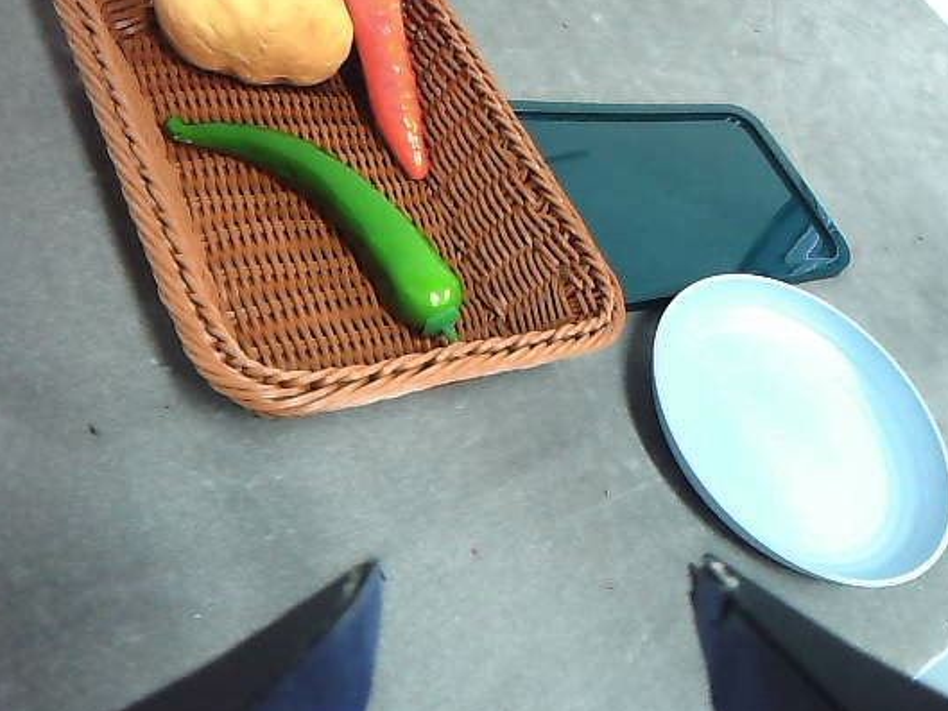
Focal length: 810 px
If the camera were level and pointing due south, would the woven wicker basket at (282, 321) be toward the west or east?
east
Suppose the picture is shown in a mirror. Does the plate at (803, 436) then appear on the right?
no
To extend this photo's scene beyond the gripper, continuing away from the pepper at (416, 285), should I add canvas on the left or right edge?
right
